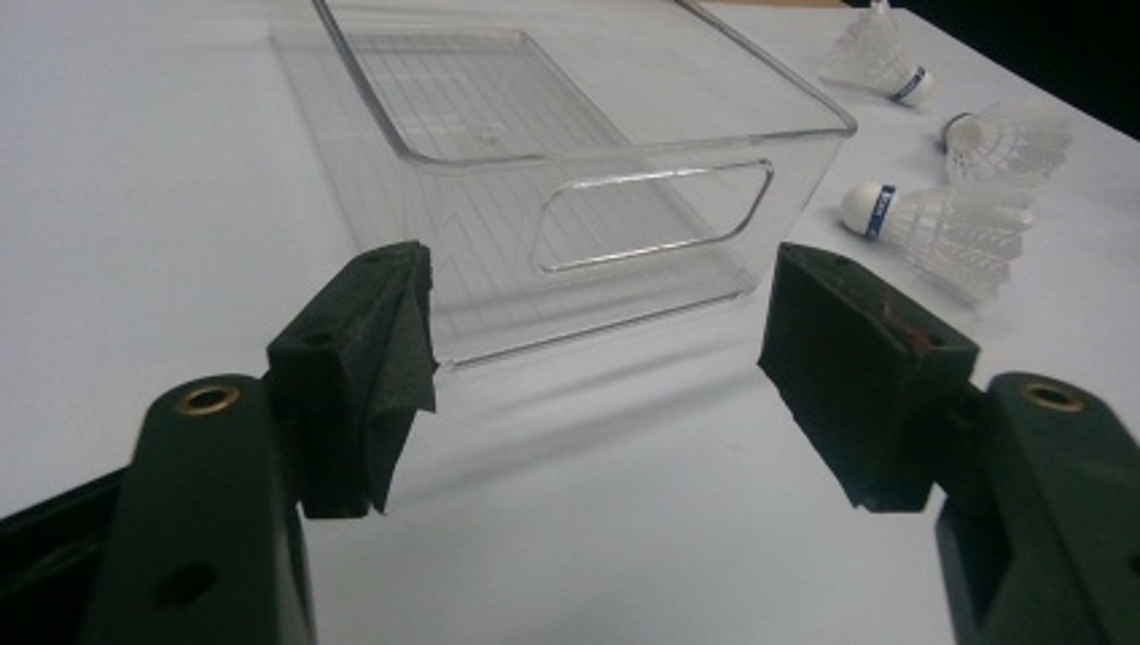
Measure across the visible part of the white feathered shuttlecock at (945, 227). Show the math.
Actual size ≈ 4.6 cm
Edges: (943, 188), (948, 284)
Apparent size = √((948 - 943)² + (284 - 188)²) = 96 px
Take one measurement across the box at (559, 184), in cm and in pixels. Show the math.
Actual size ≈ 18.8 cm
Edges: (332, 184), (816, 184)
Apparent size = 816 - 332 = 484 px
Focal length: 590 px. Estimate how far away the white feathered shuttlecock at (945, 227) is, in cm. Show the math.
Depth = focal length × actual size / apparent size = 590 × 4.6 / 96 = 28.3 cm
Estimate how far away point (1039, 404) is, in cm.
6.9
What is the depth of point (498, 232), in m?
0.155
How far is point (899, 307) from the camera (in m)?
0.085
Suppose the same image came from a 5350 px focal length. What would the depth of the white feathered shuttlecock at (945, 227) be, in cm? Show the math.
Depth = focal length × actual size / apparent size = 5350 × 4.6 / 96 = 256.4 cm
